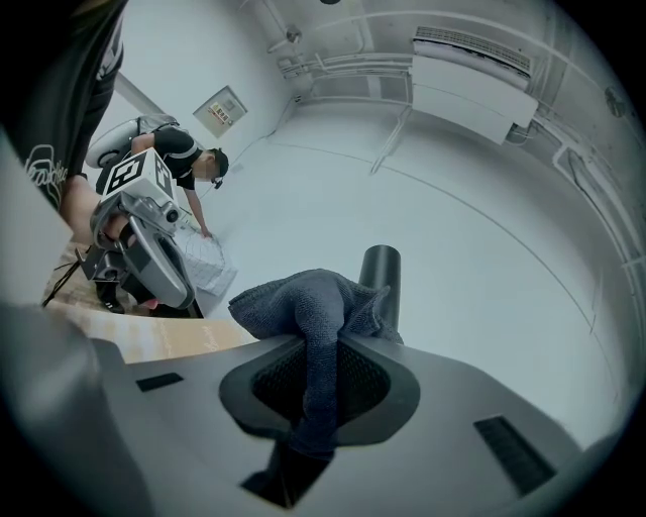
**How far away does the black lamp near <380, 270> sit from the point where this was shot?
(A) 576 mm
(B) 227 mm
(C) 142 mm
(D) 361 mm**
C

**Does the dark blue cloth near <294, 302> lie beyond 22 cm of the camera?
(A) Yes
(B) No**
B

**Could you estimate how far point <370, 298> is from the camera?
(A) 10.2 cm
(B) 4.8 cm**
A

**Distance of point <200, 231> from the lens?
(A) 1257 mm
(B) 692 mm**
A

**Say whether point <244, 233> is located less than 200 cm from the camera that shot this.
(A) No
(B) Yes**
B

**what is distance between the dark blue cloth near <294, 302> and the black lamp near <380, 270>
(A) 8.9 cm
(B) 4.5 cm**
A

